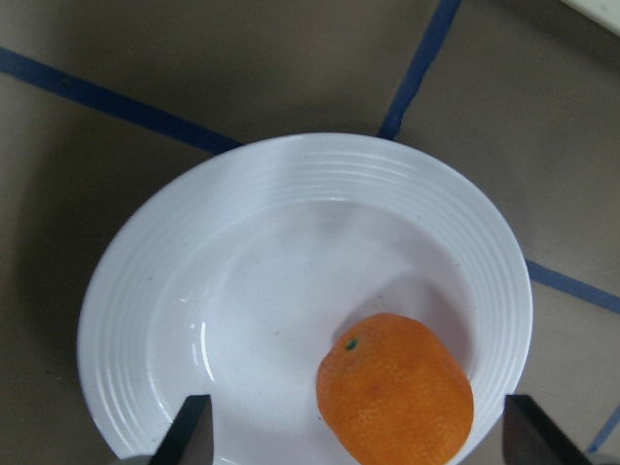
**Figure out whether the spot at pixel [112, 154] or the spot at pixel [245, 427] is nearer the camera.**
spot at pixel [112, 154]

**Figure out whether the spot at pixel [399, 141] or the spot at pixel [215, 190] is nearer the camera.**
spot at pixel [215, 190]

